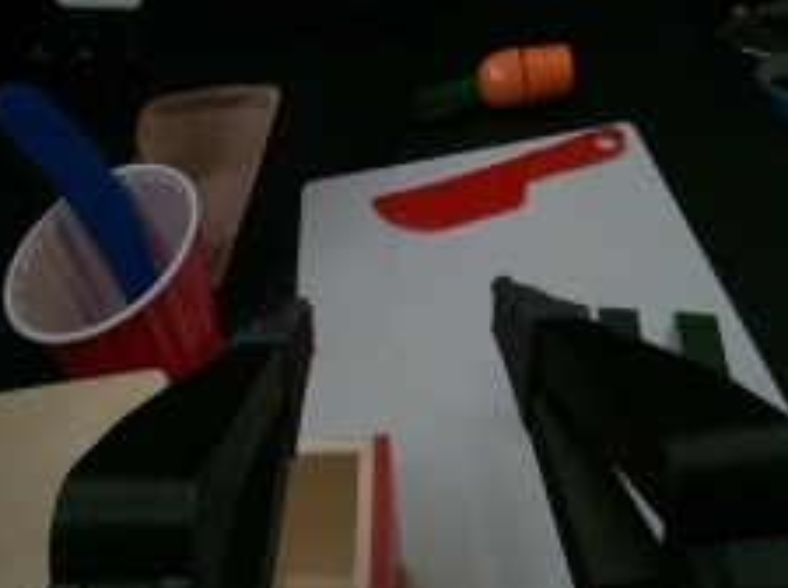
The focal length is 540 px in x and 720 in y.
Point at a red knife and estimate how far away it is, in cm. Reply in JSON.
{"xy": [502, 187], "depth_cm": 37.9}
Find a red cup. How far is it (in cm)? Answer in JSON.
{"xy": [61, 292], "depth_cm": 27.6}
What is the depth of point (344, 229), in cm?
38.1
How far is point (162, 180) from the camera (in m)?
0.284
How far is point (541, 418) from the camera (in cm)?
12.0
